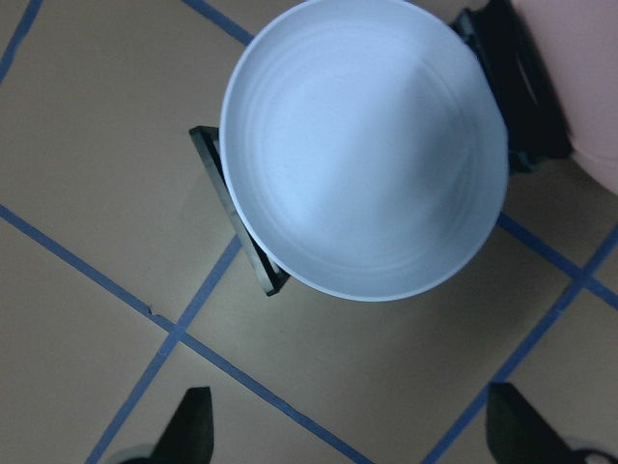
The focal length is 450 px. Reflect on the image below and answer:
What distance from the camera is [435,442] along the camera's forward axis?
1.263 feet

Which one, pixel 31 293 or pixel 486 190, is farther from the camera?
pixel 31 293

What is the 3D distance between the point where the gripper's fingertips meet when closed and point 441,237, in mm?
175

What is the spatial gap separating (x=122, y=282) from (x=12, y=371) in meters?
0.14

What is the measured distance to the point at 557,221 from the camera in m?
0.35

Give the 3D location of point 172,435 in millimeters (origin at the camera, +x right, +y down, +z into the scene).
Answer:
(-36, 52, 116)

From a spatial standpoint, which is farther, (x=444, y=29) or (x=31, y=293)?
(x=31, y=293)

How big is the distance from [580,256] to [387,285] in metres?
0.17

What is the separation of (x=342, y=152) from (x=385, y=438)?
24.9 cm

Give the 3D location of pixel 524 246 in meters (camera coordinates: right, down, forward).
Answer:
(0.168, 0.010, 0.353)

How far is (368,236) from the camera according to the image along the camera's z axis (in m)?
0.32

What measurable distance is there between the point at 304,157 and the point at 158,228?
14.3 centimetres

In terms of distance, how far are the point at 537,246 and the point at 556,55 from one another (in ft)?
0.52

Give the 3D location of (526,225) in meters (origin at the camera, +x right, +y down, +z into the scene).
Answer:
(0.168, -0.006, 0.351)

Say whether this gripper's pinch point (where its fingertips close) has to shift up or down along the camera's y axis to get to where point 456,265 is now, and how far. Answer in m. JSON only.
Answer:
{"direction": "up", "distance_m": 0.037}

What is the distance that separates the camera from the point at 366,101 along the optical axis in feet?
1.03

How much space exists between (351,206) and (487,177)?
93 mm

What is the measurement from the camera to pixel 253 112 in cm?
29.0

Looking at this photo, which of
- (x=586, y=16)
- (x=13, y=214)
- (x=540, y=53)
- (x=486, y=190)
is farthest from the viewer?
(x=13, y=214)

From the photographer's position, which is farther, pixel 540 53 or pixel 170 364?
pixel 170 364

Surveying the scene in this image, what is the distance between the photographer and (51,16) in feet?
1.15

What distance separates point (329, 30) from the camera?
286 millimetres

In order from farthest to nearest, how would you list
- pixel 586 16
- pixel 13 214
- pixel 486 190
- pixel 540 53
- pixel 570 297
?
pixel 13 214 > pixel 570 297 > pixel 486 190 > pixel 540 53 > pixel 586 16

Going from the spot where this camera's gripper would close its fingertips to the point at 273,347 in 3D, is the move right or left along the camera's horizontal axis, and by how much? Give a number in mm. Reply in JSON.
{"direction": "left", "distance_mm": 45}

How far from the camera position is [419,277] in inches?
11.66

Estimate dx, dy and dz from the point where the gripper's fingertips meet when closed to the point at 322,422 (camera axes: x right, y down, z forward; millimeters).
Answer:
(-3, 107, 230)

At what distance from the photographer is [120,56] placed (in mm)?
352
